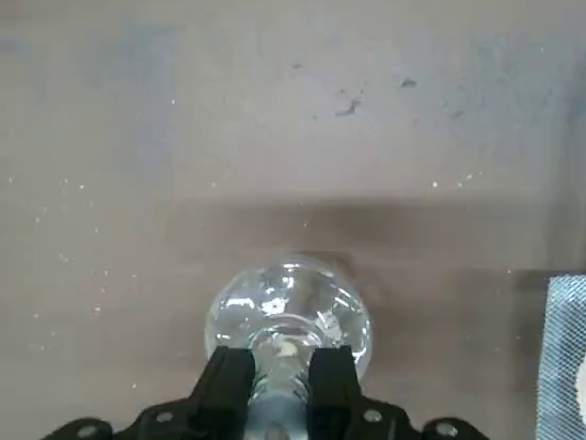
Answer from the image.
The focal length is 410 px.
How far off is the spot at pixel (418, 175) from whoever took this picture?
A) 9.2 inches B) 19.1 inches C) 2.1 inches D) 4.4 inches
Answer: A)
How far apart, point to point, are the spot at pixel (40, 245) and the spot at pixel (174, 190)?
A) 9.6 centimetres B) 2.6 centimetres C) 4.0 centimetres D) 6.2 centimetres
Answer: A)
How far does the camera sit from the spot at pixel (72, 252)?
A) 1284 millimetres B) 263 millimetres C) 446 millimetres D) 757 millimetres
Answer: B)
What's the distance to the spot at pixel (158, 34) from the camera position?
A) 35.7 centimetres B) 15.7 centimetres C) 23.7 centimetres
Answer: C)
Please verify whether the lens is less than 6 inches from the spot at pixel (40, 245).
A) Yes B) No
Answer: B)
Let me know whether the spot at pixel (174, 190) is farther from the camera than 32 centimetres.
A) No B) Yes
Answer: A)
